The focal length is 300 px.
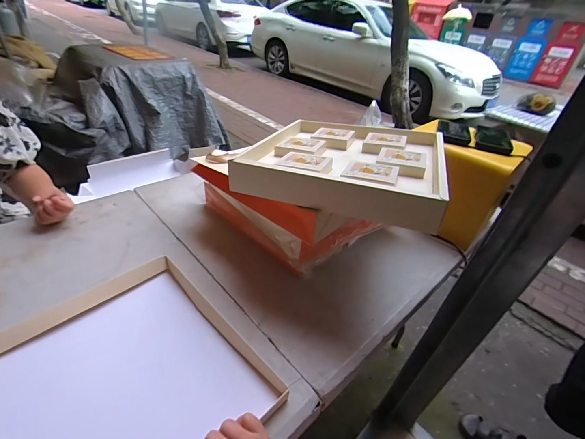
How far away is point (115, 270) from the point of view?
0.625 m

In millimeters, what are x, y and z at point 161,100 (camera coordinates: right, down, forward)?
(-801, -727, 1852)

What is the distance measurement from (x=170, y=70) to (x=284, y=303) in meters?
1.814

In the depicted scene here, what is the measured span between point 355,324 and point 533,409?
48.63 inches

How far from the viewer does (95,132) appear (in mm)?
1464

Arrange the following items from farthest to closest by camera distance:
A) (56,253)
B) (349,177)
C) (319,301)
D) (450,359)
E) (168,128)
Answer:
(168,128) → (450,359) → (56,253) → (319,301) → (349,177)

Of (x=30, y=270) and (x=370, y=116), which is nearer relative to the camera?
(x=30, y=270)

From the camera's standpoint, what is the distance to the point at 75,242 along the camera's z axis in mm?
670

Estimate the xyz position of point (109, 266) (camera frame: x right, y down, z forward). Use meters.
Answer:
(-0.382, 0.098, 0.630)

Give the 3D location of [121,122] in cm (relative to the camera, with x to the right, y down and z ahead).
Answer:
(-96.6, -54.7, 170.9)

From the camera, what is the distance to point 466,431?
111.5 centimetres

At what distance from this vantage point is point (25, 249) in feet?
2.072

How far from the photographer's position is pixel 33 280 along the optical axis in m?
0.573

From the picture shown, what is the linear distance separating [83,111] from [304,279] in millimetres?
1652

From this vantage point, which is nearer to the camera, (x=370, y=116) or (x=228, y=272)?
(x=228, y=272)

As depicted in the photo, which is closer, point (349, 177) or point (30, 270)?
point (349, 177)

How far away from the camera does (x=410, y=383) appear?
942 millimetres

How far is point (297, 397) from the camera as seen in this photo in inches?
17.40

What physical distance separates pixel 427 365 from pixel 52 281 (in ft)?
3.154

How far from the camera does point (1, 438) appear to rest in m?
0.366

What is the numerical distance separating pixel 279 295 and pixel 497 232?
462 millimetres

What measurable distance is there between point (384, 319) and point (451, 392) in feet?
3.153

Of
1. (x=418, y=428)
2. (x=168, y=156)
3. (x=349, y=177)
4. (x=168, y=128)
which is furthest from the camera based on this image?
(x=168, y=128)
